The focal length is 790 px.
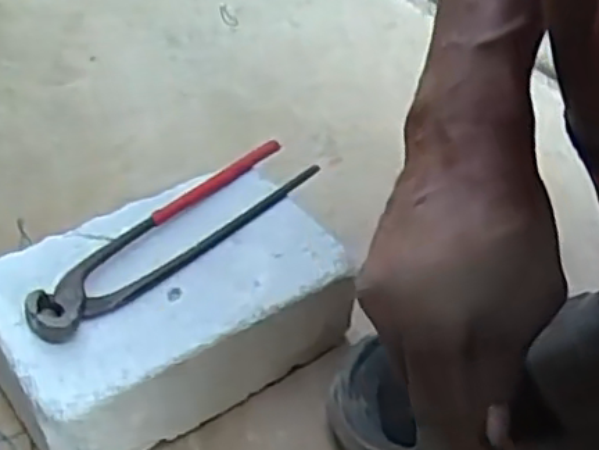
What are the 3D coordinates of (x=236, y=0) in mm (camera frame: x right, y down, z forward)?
(-69, -246, 874)

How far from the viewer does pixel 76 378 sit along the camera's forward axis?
40.0cm

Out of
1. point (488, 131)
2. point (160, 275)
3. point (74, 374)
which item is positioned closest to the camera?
point (488, 131)

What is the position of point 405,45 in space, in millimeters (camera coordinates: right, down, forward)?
(110, -187, 824)

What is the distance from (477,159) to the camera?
292 millimetres

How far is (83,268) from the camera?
443mm

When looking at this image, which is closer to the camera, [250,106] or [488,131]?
[488,131]

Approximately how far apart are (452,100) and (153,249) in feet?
0.747

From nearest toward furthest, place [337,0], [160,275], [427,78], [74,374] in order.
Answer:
1. [427,78]
2. [74,374]
3. [160,275]
4. [337,0]

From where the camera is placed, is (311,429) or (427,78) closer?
(427,78)

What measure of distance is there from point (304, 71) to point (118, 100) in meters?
0.181

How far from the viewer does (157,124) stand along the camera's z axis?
695 mm

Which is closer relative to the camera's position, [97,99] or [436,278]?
[436,278]

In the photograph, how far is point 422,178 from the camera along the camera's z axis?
11.72 inches

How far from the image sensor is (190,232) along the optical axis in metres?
0.479

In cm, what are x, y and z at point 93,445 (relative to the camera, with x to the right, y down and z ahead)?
(-10.8, 11.6, 41.9)

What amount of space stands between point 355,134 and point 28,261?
333 millimetres

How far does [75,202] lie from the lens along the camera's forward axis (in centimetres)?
62.5

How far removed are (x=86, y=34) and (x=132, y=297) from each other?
1.431ft

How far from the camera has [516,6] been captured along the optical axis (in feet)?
1.011

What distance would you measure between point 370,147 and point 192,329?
306 millimetres

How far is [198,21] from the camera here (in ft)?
2.759

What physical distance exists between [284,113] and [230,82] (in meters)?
0.071
